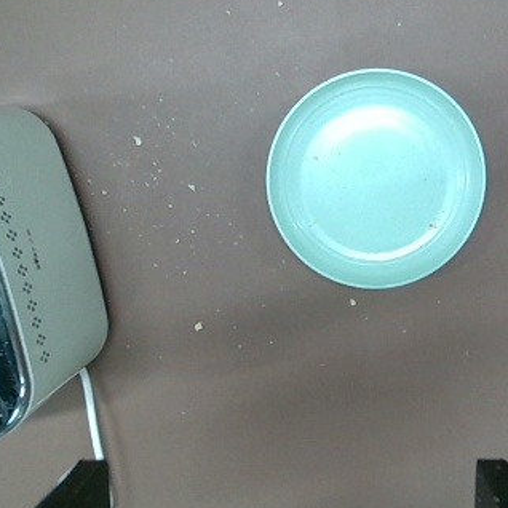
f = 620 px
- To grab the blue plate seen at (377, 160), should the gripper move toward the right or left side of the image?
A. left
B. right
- B. right
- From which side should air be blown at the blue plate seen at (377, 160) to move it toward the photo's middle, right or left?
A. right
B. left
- A. right
